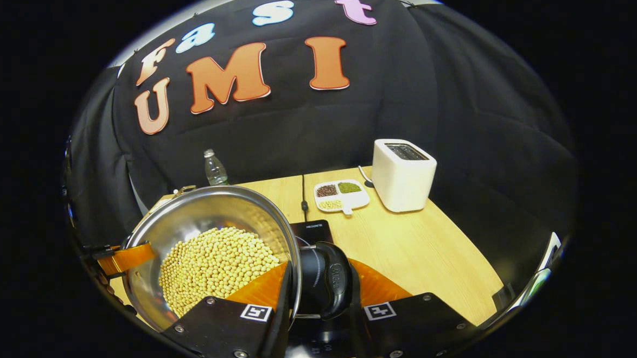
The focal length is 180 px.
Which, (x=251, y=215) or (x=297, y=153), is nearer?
(x=251, y=215)

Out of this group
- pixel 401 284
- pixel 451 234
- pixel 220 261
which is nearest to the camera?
pixel 220 261

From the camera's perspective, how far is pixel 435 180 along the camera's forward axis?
0.757m

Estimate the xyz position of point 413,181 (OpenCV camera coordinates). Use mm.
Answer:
(207, 6, 339)

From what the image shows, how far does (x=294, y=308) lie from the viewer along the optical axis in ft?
0.245

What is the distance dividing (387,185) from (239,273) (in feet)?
1.193

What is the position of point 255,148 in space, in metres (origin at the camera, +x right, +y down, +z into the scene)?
(-0.246, -0.138, 0.639)

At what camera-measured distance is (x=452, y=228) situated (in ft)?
1.026

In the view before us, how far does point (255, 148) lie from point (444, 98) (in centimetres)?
88.8

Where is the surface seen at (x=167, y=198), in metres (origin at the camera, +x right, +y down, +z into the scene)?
(-0.727, 0.095, 0.593)

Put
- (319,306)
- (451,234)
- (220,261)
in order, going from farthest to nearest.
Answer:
1. (451,234)
2. (220,261)
3. (319,306)

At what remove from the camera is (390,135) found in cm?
67.3

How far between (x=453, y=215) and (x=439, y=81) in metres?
0.755

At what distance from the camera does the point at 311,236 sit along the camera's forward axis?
33.3cm

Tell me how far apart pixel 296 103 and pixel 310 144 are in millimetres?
184

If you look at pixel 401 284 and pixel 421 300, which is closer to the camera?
pixel 421 300

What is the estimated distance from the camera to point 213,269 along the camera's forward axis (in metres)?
0.153

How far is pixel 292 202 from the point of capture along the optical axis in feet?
1.641

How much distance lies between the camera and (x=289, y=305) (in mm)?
75

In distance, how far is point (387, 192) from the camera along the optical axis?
1.297 feet

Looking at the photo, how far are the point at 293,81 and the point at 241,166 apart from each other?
43.2cm

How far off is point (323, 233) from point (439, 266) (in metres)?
0.257

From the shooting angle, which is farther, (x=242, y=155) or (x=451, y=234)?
(x=242, y=155)
